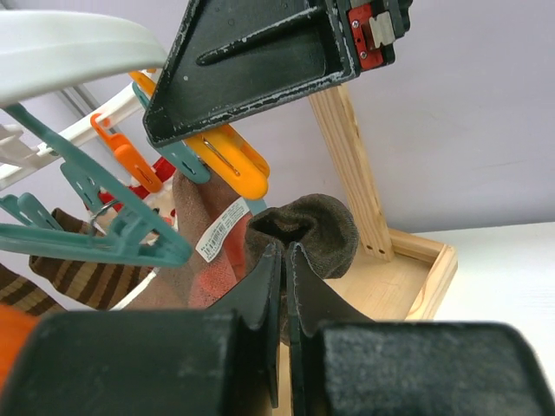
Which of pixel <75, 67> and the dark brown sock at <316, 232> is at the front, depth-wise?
pixel <75, 67>
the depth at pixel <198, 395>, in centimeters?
approx. 3.0 centimeters
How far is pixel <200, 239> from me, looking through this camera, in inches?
approx. 9.2 inches
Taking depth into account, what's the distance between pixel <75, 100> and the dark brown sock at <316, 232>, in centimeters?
approx. 56.8 centimeters
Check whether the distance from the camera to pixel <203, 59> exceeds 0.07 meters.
yep
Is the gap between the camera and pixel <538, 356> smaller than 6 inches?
nope
